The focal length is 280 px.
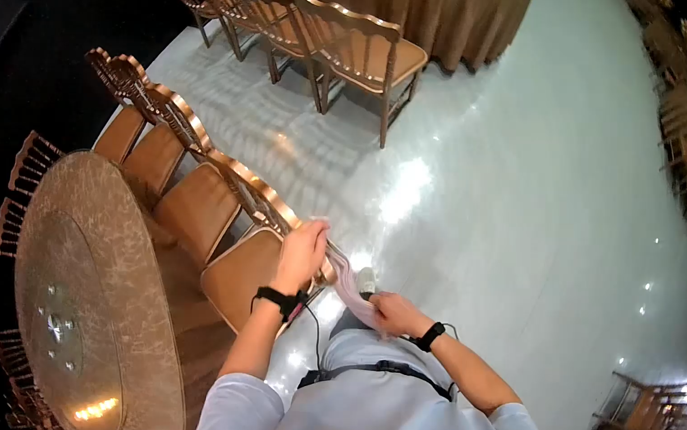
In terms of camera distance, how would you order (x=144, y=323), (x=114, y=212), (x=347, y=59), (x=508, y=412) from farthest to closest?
1. (x=347, y=59)
2. (x=114, y=212)
3. (x=144, y=323)
4. (x=508, y=412)

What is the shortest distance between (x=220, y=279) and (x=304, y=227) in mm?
665

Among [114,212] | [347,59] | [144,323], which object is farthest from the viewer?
[347,59]

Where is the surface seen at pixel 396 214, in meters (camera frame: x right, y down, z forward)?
(0.285, -0.003, 1.484)

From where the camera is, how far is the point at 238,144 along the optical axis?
4.996 ft

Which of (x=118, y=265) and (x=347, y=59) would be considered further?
(x=347, y=59)

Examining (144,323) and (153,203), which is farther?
(153,203)

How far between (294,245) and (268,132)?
125.2 centimetres

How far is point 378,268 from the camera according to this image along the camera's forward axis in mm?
1455

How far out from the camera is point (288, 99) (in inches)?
62.60

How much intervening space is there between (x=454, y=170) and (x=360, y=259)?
74.1 cm

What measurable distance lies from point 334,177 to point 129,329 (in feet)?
4.02

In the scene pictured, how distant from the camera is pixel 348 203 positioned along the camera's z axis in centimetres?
148.8

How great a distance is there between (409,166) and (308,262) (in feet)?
4.02

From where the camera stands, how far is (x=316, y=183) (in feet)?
5.01

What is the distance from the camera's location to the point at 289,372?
1.27 meters

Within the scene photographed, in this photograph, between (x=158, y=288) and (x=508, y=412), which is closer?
(x=508, y=412)

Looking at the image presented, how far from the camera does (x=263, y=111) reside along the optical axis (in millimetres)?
1560

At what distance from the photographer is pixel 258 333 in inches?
14.66

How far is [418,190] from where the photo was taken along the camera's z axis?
1.50 metres

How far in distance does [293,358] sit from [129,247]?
3.300 feet

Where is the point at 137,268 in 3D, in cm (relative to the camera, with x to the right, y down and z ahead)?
(-63.4, 16.0, 67.1)

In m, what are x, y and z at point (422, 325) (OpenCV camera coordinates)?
(0.146, 0.205, 0.473)
